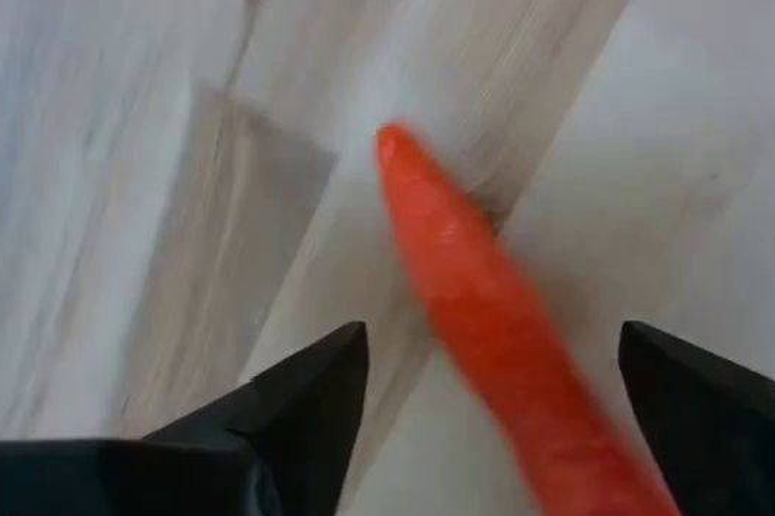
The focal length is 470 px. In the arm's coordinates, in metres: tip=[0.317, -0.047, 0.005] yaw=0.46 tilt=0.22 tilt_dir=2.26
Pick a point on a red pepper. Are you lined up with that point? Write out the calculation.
Red pepper: at (589, 483)
Going straight down, the gripper lands at: (493, 346)
Error right in the image ≈ 0.019 m
Error up in the image ≈ -0.025 m
Image right, in the arm's axes = (cos(yaw), sin(yaw)) = (cos(0.46), sin(0.46)) = (0.896, 0.444)
Image up, in the arm's axes = (-sin(yaw), cos(yaw)) = (-0.444, 0.896)
Move = error right × image right + error up × image up = 0.019 × (0.896, 0.444) + (-0.025) × (-0.444, 0.896) = (0.028, -0.014) m
Goal = tip + move = (0.317, -0.047) + (0.028, -0.014) = (0.345, -0.061) m
Distance to move = √(0.028² + (-0.014)²) = 0.031 m
Lined up (within 0.02 m)? 0.031 ≥ 0.02, so no
